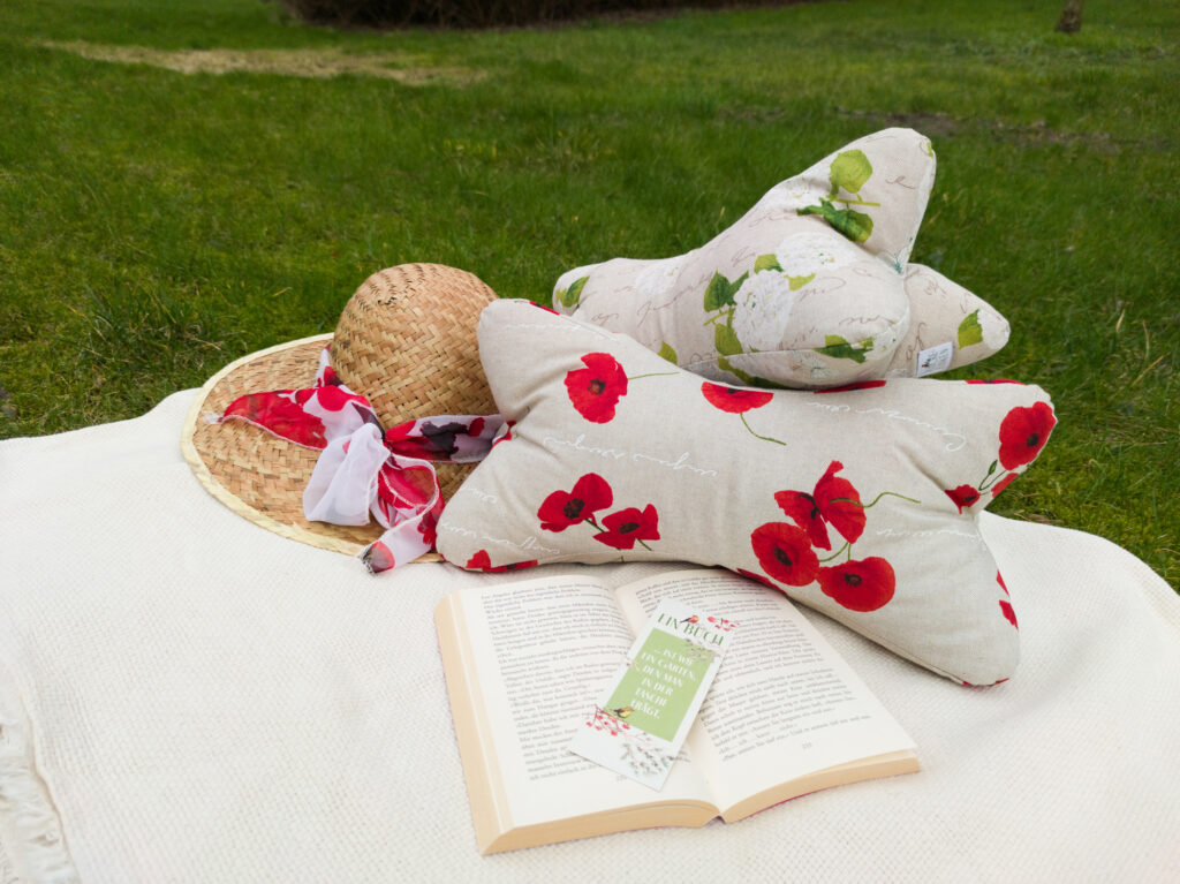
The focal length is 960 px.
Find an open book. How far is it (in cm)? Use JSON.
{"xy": [581, 650], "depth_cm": 58.3}
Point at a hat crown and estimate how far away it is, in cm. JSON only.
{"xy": [414, 342], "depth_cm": 73.1}
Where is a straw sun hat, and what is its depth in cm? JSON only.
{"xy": [375, 363], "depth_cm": 73.6}
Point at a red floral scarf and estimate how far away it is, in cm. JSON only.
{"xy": [369, 460], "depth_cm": 68.7}
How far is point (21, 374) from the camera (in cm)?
96.0
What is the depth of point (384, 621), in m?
0.610
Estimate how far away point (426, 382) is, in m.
0.738
